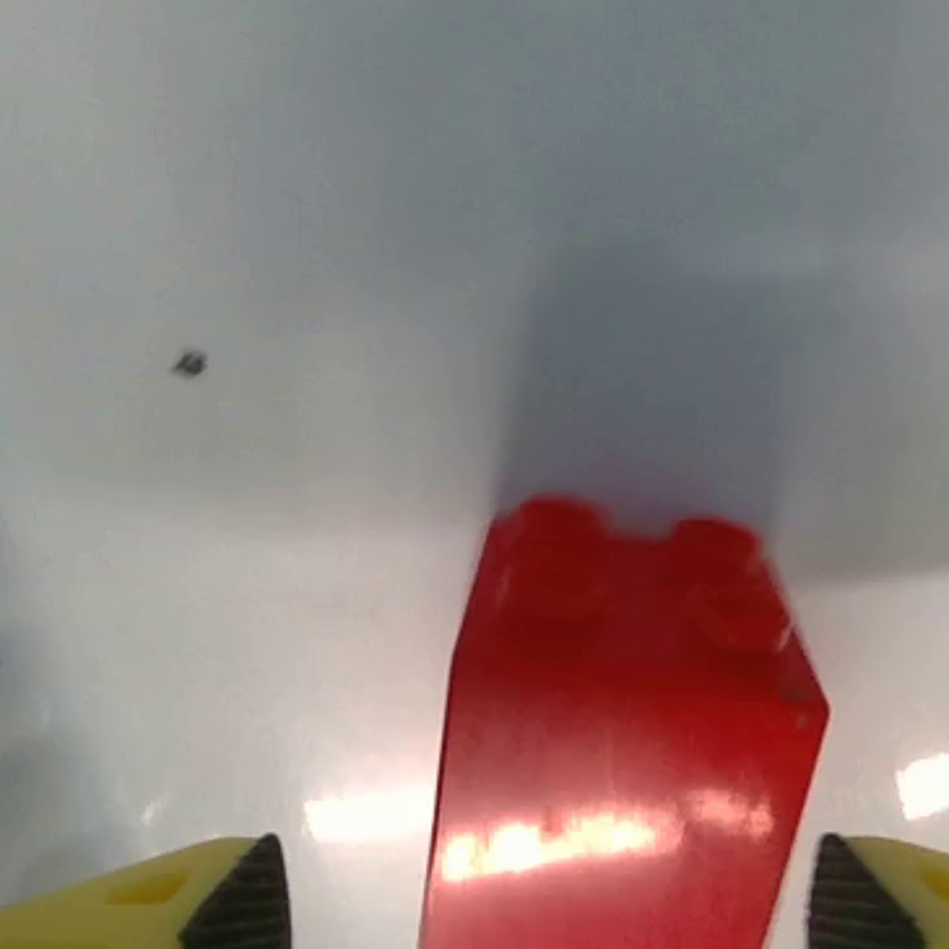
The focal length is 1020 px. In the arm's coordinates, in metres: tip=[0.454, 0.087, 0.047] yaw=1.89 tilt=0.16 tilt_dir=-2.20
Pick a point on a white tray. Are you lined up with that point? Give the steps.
White tray: at (89, 188)
Spot straight below the gripper: (549, 887)
Error right in the image ≈ -0.050 m
Error up in the image ≈ 0.062 m
Image right, in the arm's axes = (cos(yaw), sin(yaw)) = (cos(1.89), sin(1.89)) = (-0.314, 0.949)
Image up, in the arm's axes = (-sin(yaw), cos(yaw)) = (-0.949, -0.314)
Move = error right · image right + error up · image up = -0.050 · (-0.314, 0.949) + 0.062 · (-0.949, -0.314) = (-0.043, -0.067) m
New position = tip + move = (0.454, 0.087) + (-0.043, -0.067) = (0.411, 0.020) m
Length of the move = √((-0.043)² + (-0.067)²) = 0.080 m
Lined up (within 0.02 m)? 0.080 ≥ 0.02, so no
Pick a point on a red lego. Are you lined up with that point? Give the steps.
Red lego: at (622, 770)
Spot straight below the gripper: (549, 887)
Error right in the image ≈ 0.006 m
Error up in the image ≈ 0.015 m
Image right, in the arm's axes = (cos(yaw), sin(yaw)) = (cos(1.89), sin(1.89)) = (-0.314, 0.949)
Image up, in the arm's axes = (-sin(yaw), cos(yaw)) = (-0.949, -0.314)
Move = error right · image right + error up · image up = 0.006 · (-0.314, 0.949) + 0.015 · (-0.949, -0.314) = (-0.016, 0.001) m
New position = tip + move = (0.454, 0.087) + (-0.016, 0.001) = (0.438, 0.088) m
Length of the move = √((-0.016)² + 0.001²) = 0.016 m
Lined up (within 0.02 m)? 0.016 < 0.02, so yes
